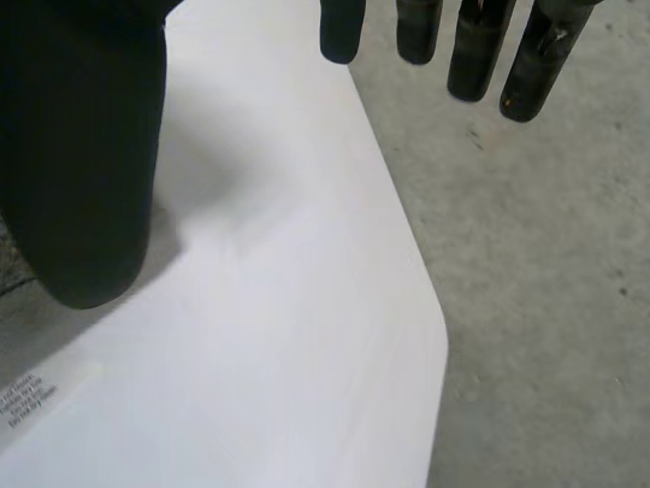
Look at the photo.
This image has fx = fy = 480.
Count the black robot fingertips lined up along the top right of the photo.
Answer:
four
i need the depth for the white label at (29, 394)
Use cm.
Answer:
14.7
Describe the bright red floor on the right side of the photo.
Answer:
The floor is grey, not red.
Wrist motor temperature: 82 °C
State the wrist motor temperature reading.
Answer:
82 °C
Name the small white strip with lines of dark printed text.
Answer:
a care label
